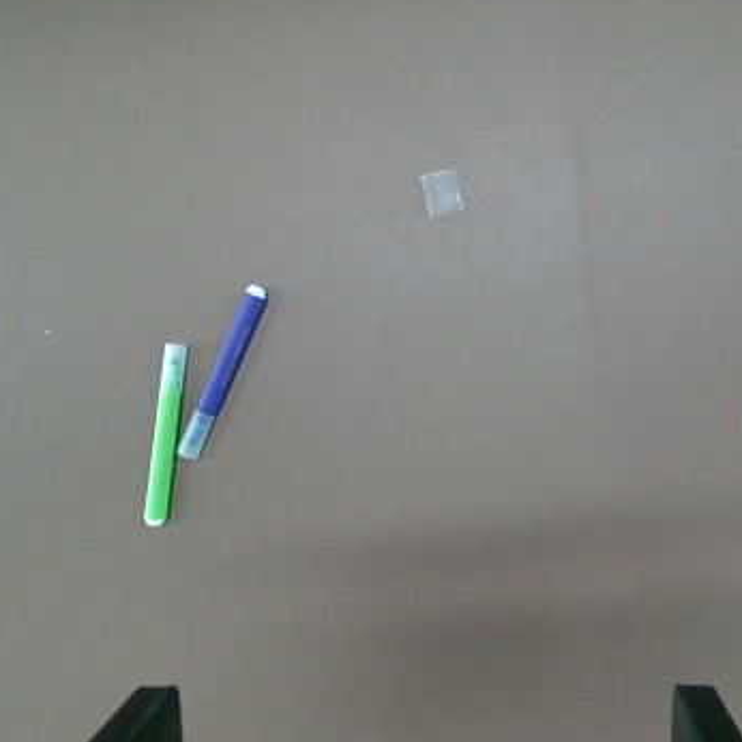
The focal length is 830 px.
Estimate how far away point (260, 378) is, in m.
0.58
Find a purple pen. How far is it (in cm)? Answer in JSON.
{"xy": [226, 372], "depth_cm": 57.4}
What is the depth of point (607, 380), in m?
0.56
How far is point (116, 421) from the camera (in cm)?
58.6
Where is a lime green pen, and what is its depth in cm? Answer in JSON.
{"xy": [164, 436], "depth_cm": 57.9}
